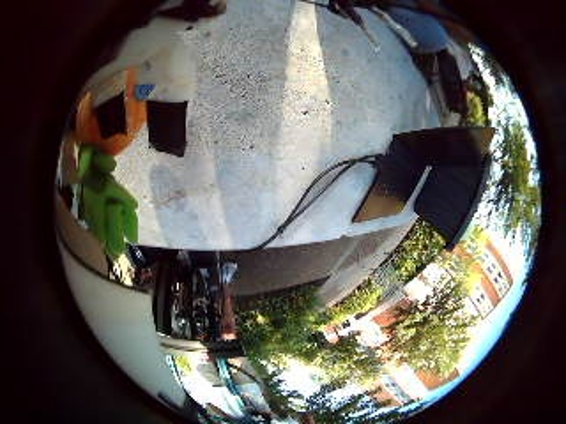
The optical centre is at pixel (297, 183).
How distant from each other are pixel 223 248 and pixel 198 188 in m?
0.14

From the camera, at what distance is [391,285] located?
3.14 meters

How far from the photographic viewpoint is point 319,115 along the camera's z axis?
170mm

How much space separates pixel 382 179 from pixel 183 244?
0.46 m

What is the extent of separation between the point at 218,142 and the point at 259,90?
0.08 metres

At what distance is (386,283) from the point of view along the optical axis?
130.24 inches

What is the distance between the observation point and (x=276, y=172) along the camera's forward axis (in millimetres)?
193

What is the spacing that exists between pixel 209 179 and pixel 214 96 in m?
0.10

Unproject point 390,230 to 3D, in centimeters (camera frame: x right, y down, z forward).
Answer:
(181.1, 68.6, 217.9)

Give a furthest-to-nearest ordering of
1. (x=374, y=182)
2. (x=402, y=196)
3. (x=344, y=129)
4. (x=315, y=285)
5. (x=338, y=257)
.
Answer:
1. (x=315, y=285)
2. (x=338, y=257)
3. (x=402, y=196)
4. (x=374, y=182)
5. (x=344, y=129)

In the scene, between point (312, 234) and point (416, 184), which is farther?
point (416, 184)

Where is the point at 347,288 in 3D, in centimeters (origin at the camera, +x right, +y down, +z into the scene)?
(157.7, 285.4, 335.9)

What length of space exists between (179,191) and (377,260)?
164.45 inches

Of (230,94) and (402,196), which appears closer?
(230,94)

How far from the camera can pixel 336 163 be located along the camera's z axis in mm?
225

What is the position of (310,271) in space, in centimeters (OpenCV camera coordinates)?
(19.2, 98.8, 158.1)

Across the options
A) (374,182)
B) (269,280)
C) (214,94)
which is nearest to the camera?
(214,94)

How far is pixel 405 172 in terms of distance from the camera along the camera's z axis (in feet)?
1.09

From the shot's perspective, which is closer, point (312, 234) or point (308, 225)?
point (308, 225)

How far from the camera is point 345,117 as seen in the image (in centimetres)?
18.6

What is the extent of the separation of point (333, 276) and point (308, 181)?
8.100ft

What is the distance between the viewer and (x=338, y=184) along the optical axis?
26.0 cm

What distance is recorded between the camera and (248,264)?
106.0 cm
